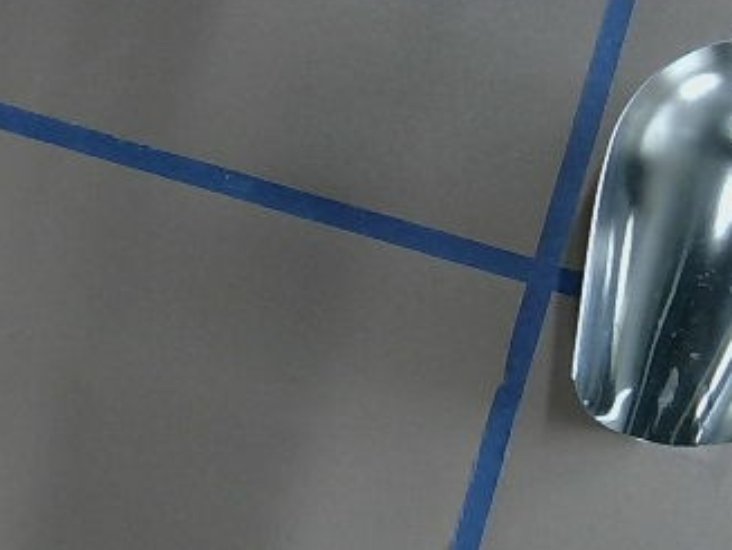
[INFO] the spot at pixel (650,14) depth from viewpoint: 40.5 cm.
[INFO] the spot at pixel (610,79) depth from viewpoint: 40.2 cm.
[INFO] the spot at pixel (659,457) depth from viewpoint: 38.7 cm.
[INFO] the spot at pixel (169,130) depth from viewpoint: 39.7 cm.
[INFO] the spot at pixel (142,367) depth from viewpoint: 38.8 cm.
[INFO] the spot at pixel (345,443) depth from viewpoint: 38.6 cm.
